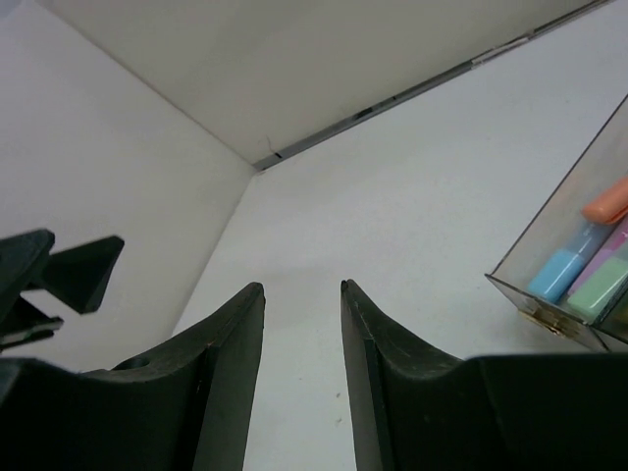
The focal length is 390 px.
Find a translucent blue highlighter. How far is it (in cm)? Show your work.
Location: (563, 267)
Endpoints: (559, 249), (583, 268)
Size in pixels = √((583 - 559)² + (268 - 249)²) = 31 px
Actual size ≈ 2.2 cm
Depth = focal length · actual size / size in pixels = 390 · 2.2 / 31 = 27.7 cm
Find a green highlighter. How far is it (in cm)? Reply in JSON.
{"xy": [599, 289], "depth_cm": 25.2}
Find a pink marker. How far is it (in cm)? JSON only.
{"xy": [606, 249], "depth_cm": 28.2}
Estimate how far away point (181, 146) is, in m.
0.915
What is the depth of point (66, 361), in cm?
71.4
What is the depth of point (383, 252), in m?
0.489
